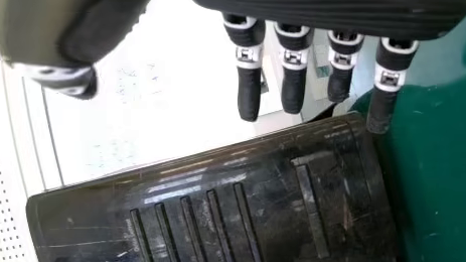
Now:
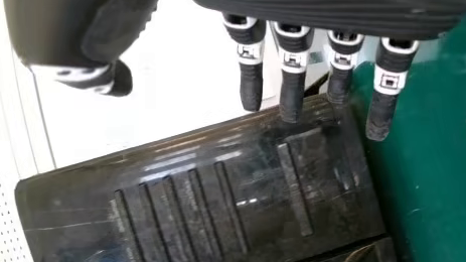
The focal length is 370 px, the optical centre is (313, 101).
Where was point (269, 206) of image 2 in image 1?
[286, 228]
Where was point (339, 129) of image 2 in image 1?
[358, 152]
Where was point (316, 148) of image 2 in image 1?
[335, 171]
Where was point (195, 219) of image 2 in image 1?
[212, 240]
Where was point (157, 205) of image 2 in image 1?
[173, 225]
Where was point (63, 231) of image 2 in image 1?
[75, 249]
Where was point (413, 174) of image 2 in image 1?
[433, 200]
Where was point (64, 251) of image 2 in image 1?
out of view
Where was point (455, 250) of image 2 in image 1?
out of view
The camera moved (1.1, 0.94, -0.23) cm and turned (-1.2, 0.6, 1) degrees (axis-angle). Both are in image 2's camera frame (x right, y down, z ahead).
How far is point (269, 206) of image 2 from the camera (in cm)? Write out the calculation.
Match in image 1: (286, 228)
Lens distortion: too large to triangulate
Depth by eye ≈ 24.0 cm
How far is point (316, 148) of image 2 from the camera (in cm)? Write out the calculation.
Match in image 1: (335, 171)
Lens distortion: small
Without the rotation = (335, 171) rotated by (1.2, -0.6, -1) degrees = (332, 163)
Parallax in x = 332 − 316 = 16 px
Pixels from centre = 332 − 313 = 19 px
Depth = (focal length × move right − pixels from centre × move ahead) / parallax = (370 × 1.1 − 19 × (-0.23)) / 16 = (407 − (-4.37)) / 16 = 411.37 / 16 = 25.7 cm
